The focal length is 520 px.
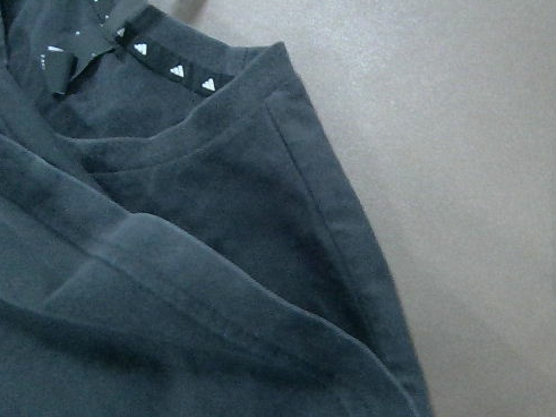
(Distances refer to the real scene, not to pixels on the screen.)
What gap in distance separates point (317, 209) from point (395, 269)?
0.111 ft

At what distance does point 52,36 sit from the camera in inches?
10.36

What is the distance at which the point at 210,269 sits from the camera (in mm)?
172

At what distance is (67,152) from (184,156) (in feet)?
0.184

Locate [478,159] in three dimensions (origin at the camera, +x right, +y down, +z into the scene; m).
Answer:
(0.068, -0.017, 0.177)

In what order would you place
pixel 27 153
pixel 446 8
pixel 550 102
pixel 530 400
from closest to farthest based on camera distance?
pixel 530 400 < pixel 550 102 < pixel 446 8 < pixel 27 153

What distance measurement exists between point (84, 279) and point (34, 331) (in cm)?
3.4

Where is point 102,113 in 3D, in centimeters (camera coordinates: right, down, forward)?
(-7.9, -4.2, 23.6)

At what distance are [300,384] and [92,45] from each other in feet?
0.600

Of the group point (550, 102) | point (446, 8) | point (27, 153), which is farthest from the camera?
point (27, 153)

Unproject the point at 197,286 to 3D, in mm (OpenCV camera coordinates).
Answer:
(-26, 25, 172)

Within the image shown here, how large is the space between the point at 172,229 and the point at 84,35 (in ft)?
0.425

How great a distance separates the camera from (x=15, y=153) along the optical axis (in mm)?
231

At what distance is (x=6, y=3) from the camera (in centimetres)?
28.6

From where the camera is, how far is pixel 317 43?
8.42 inches

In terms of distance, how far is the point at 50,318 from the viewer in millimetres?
192

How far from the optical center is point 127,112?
0.759 feet

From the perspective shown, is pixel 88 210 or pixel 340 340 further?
pixel 88 210

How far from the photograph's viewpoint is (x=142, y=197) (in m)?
0.215

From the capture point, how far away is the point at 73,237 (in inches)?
8.15

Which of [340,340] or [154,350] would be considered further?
[154,350]

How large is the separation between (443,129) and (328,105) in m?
0.045

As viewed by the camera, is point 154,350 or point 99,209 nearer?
point 154,350
